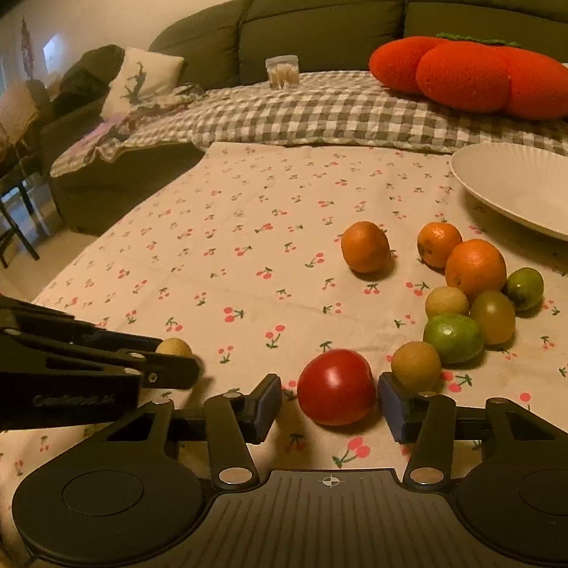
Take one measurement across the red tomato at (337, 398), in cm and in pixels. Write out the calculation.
Physical span ~ 3.6 cm
Edges: (326, 351), (344, 426)
Span in pixels = sqrt((344 - 326)**2 + (426 - 351)**2) = 77 px
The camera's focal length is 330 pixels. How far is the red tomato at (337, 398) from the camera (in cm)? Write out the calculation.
Distance from the camera = focal length * physical span / span in pixels = 330 * 3.6 / 77 = 15.4 cm
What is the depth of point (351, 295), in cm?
21.8
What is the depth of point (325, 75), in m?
0.723
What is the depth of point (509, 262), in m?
0.229
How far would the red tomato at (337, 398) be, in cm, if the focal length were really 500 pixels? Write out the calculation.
Distance from the camera = focal length * physical span / span in pixels = 500 * 3.6 / 77 = 23.4 cm
